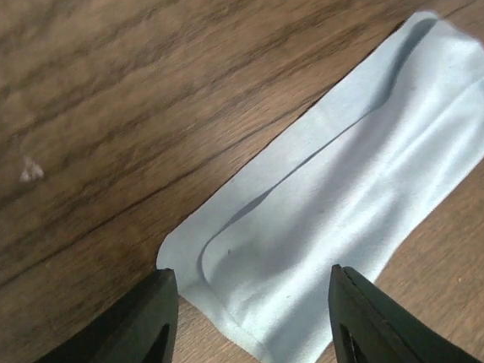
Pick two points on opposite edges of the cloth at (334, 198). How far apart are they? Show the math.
Physical size ≈ 14.5 cm
Opposite edges: (216, 326), (480, 43)
Size in pixels = √((480 - 216)² + (326 - 43)²) = 387 px
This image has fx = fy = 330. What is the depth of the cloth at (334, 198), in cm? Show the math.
Distance from the camera = focal length · physical size / size in pixels = 330 · 14.5 / 387 = 12.4 cm
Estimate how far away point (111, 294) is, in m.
0.097
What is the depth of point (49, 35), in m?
0.081
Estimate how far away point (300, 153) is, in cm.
11.1
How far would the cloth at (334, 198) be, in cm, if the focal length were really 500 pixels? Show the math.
Distance from the camera = focal length · physical size / size in pixels = 500 · 14.5 / 387 = 18.7 cm
